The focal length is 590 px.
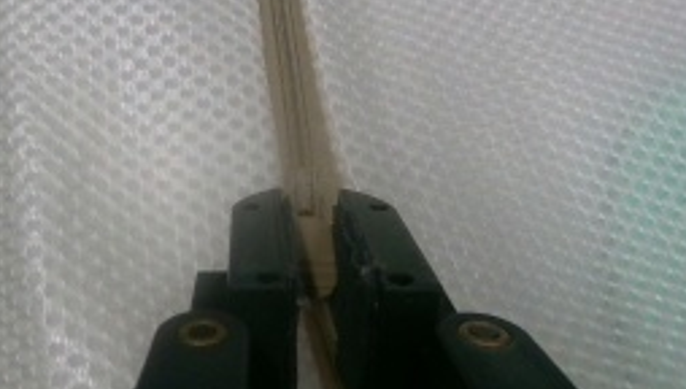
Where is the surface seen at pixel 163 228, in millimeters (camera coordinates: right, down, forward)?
(-39, 7, 122)

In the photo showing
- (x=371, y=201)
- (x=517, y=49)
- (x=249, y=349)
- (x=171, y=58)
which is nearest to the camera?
(x=249, y=349)

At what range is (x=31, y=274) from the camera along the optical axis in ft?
0.374

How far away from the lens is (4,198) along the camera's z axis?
11.9cm

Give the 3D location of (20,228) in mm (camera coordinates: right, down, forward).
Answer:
(-69, 7, 117)

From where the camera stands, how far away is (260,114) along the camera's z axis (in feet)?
0.417

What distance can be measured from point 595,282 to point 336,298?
0.069 metres

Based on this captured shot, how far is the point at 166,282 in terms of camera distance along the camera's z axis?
0.388ft

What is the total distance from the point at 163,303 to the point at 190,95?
0.048 meters

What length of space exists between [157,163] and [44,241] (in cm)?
3.0

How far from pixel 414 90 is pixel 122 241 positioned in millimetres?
78

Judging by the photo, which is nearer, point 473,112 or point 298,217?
point 298,217

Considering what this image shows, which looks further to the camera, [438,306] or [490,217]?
[490,217]

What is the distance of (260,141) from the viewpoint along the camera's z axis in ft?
0.412

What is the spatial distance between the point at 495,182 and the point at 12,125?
11.2 cm

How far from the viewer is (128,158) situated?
12.6cm

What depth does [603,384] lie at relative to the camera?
126 millimetres

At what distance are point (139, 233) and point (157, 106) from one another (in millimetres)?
30

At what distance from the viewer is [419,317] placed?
2.94 inches

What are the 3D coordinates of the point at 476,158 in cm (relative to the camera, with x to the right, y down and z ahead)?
(3.0, -0.8, 14.4)

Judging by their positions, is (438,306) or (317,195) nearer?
(438,306)

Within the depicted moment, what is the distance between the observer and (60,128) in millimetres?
126

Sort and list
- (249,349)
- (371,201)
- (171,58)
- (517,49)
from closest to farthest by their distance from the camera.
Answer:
(249,349) → (371,201) → (171,58) → (517,49)
